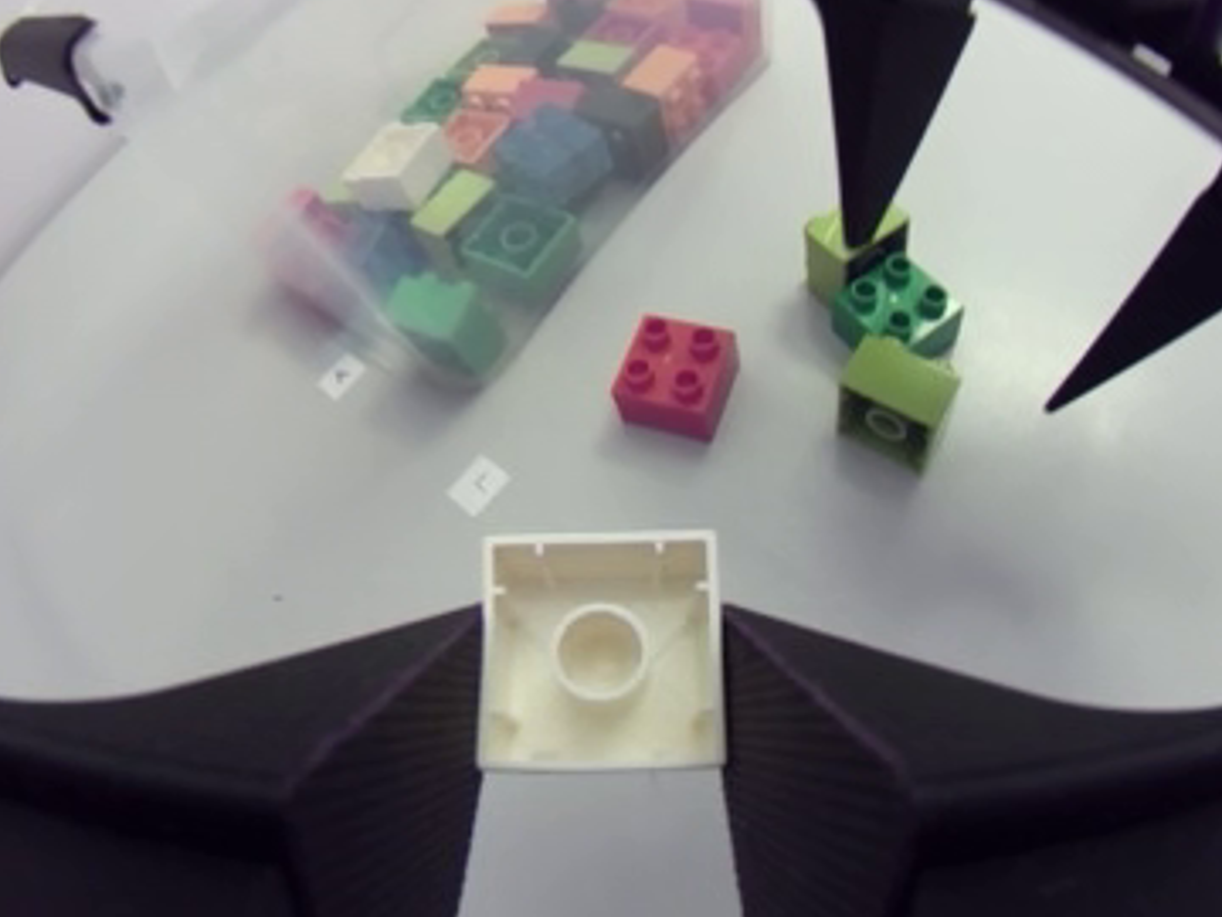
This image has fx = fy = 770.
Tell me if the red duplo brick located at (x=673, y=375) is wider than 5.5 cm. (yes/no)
No.

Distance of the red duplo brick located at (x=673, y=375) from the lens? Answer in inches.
9.2 in.

